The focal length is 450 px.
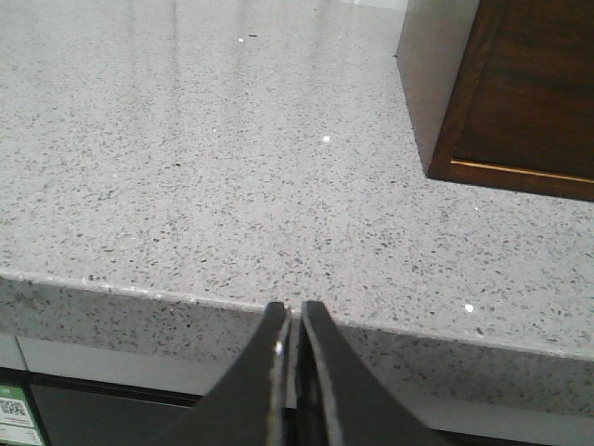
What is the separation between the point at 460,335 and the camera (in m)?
0.174

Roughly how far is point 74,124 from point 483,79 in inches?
9.35

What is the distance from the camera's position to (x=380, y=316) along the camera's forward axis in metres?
0.178

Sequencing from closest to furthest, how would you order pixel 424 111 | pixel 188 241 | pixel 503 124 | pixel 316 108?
pixel 188 241 < pixel 503 124 < pixel 424 111 < pixel 316 108

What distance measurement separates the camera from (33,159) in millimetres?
246

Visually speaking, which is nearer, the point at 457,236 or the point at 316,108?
the point at 457,236

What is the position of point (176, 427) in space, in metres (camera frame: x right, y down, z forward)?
(-0.016, 0.030, 0.061)

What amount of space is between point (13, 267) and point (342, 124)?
0.217 m

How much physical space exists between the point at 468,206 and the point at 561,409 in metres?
0.103

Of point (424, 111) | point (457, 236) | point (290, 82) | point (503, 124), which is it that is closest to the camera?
point (457, 236)

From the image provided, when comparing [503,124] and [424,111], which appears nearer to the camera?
[503,124]

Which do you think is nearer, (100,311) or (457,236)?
(100,311)

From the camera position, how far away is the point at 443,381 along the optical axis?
183 mm

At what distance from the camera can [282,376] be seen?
3.32 inches

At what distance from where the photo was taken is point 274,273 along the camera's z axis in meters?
0.191

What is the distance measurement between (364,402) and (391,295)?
124 mm

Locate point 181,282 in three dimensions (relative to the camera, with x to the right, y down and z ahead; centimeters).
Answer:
(-4.7, 3.2, 18.3)

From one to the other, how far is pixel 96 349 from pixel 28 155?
119 millimetres

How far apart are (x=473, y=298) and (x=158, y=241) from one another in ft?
0.450

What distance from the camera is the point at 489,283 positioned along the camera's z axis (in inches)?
7.83

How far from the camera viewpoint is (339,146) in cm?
29.3

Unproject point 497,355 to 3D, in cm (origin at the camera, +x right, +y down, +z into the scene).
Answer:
(7.6, 5.8, 17.3)

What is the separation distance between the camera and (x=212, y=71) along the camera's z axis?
38.5 cm
